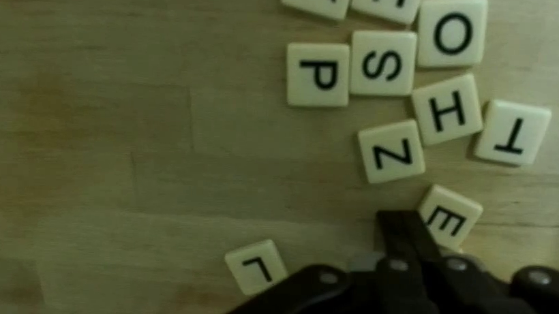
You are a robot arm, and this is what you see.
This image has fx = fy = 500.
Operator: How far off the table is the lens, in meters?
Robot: 0.155 m.
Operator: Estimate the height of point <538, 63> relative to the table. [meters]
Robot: 0.000 m.
